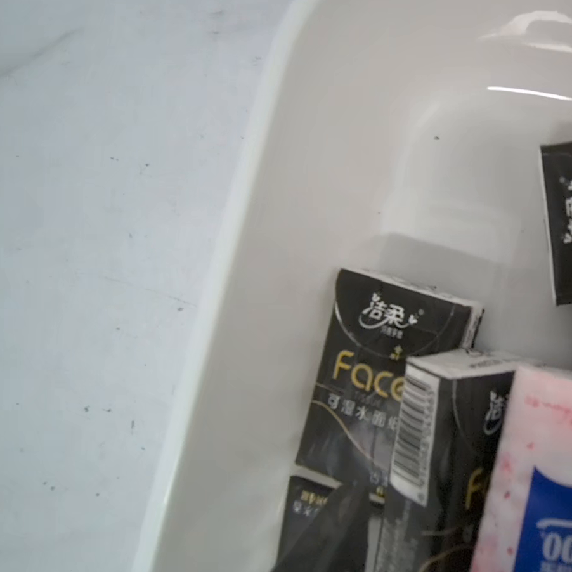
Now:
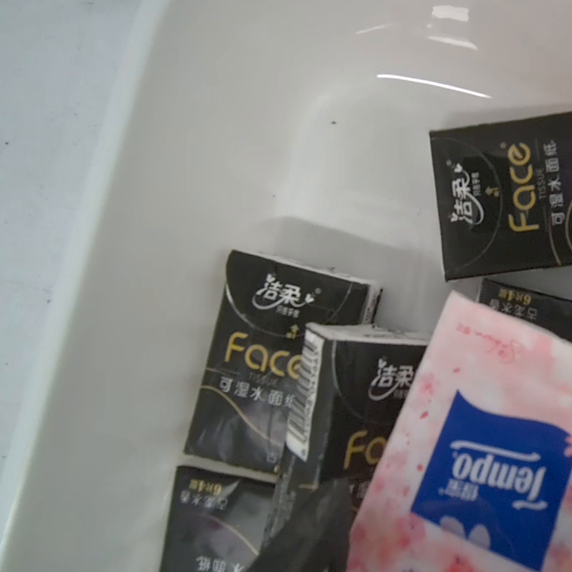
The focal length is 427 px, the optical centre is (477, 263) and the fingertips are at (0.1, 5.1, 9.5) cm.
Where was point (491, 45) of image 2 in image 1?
out of view
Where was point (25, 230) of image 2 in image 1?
[161, 243]
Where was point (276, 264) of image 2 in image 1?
[381, 284]
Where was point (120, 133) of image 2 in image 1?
[254, 160]
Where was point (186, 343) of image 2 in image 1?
[299, 358]
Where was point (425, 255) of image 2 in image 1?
[535, 273]
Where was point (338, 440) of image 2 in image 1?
[460, 480]
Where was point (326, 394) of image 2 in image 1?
[444, 433]
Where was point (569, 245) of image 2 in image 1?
out of view
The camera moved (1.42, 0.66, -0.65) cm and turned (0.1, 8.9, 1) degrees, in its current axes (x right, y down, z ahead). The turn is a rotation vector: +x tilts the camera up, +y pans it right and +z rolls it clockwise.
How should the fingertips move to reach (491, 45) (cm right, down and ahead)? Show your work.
Match in image 1: out of view, so can't triangulate
Depth by eye ≈ 15.3 cm
Right of the camera ≈ 0.5 cm
Down from the camera ≈ -7.3 cm
From the fingertips = (right, down, depth) − fingertips = (0.5, -7.3, 15.3) − (0.1, 5.1, 9.5) = (0.4, -12.4, 5.8) cm
If I closed now, would that point be between the fingertips? no
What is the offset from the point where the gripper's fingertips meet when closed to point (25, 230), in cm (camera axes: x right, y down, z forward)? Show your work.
Match in image 1: (161, 243)
Lens distortion: small
With the camera's turn undone = (161, 243) rotated by (-0.1, -8.9, -1) degrees = (44, 248)
Parallax in x = 44 − 25 = 19 px
Pixels from centre = 44 − 477 = -433 px
Depth = (focal length × move right − pixels from centre × move ahead) / parallax = (427 × 1.42 − (-433) × (-0.65)) / 19 = (606.34 − 281.45) / 19 = 324.89 / 19 = 17.1 cm
Right of the camera ≈ -18.2 cm
Down from the camera ≈ -1.2 cm
From the fingertips = (right, down, depth) − fingertips = (-18.2, -1.2, 17.1) − (0.1, 5.1, 9.5) = (-18.3, -6.3, 7.6) cm
If I closed now, would that point be between the fingertips? no
